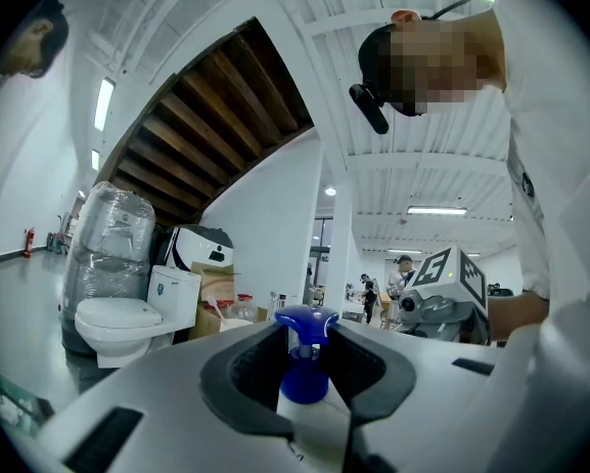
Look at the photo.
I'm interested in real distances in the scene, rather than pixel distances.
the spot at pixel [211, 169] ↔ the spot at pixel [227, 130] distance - 0.49 m.
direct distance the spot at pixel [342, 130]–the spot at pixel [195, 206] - 2.12 m.
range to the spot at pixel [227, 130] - 1.41 m.
